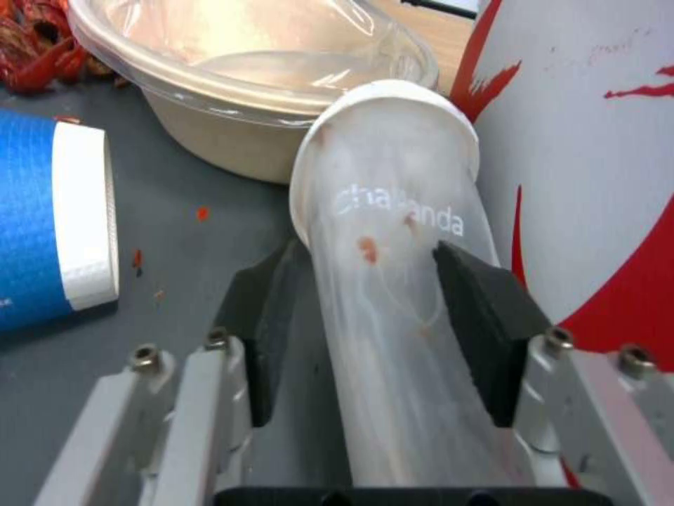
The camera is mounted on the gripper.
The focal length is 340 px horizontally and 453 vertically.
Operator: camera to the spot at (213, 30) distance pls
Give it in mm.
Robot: roughly 266 mm
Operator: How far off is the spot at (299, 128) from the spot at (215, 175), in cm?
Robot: roughly 6.0 cm
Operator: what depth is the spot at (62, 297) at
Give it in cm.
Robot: roughly 12.9 cm
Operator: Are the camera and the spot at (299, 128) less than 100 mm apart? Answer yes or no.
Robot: no
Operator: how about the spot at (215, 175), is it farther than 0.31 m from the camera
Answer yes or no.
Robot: no
